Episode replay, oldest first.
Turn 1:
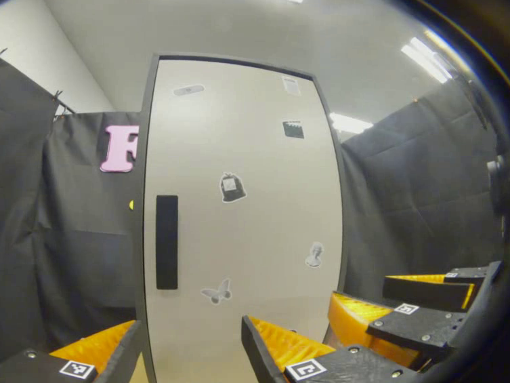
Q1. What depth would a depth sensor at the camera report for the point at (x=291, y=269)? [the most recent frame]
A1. 41.3 centimetres.

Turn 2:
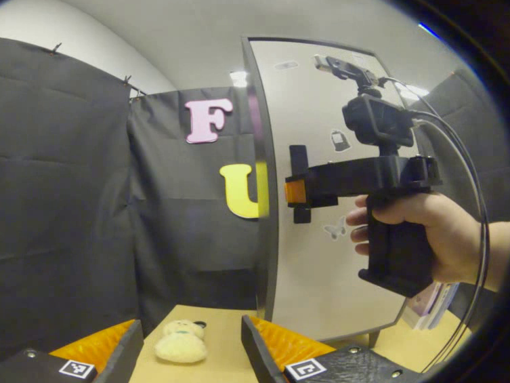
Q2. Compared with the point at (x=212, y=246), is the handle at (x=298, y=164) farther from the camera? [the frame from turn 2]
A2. Nope.

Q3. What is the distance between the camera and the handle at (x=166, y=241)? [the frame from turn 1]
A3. 33.8 centimetres.

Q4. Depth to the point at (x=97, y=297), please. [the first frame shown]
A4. 80.6 centimetres.

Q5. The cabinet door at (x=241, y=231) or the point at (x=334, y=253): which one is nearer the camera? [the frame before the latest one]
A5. The cabinet door at (x=241, y=231).

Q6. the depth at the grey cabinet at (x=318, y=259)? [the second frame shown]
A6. 47.5 centimetres.

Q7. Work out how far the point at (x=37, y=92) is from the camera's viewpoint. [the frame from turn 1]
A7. 69.3 centimetres.

